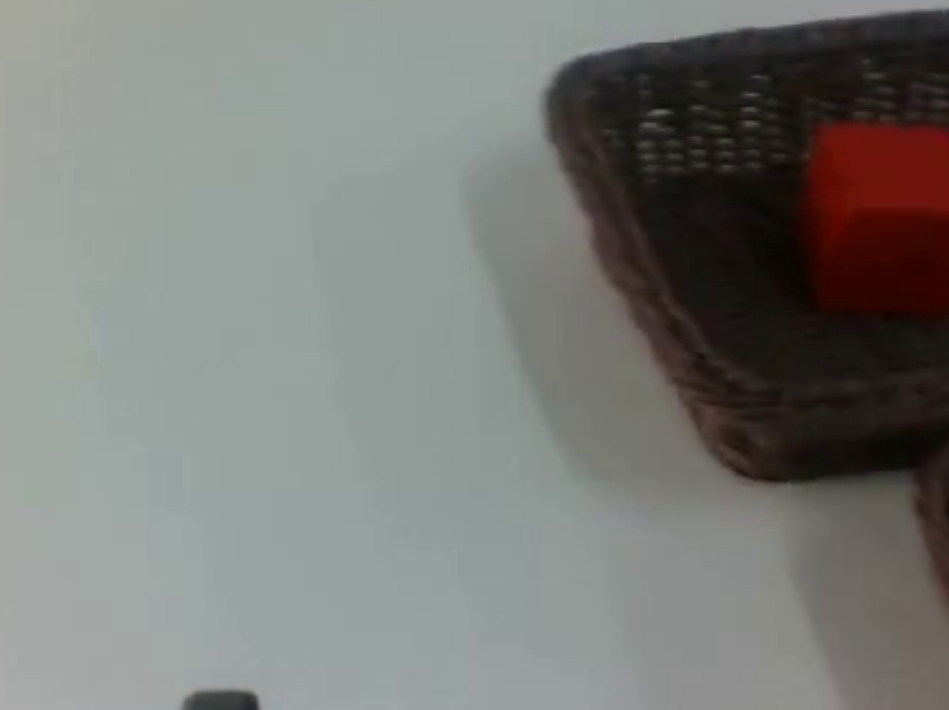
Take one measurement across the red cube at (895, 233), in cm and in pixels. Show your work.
Real span ≈ 6.7 cm
Opposite edges: (891, 311), (901, 128)
Span in the image = √((901 - 891)² + (311 - 128)²) = 183 px
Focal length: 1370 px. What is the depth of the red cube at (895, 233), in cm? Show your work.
Distance = focal length · real span / span in the image = 1370 · 6.7 / 183 = 50.2 cm
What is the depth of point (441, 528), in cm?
47.9
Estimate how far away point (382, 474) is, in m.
0.495
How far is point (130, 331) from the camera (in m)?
0.542
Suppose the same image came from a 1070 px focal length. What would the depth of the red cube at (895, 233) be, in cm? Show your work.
Distance = focal length · real span / span in the image = 1070 · 6.7 / 183 = 39.2 cm
